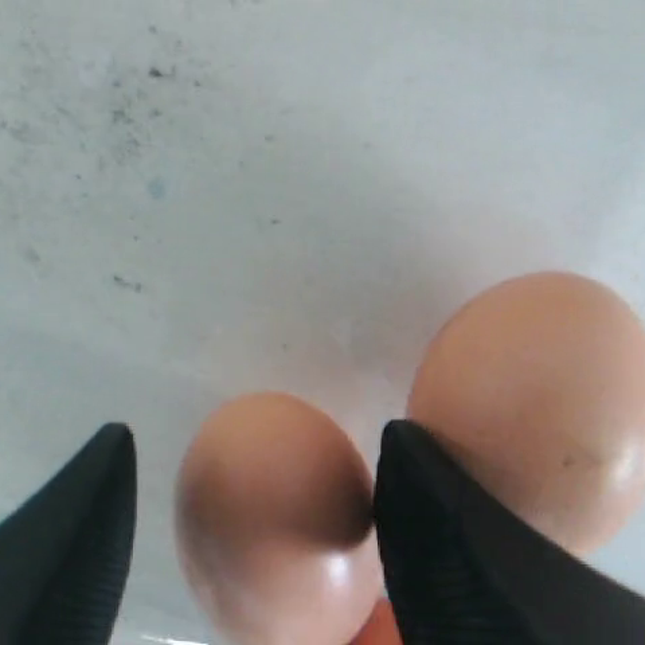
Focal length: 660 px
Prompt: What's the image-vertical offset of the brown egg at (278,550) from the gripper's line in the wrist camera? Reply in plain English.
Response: 0.2 inches down.

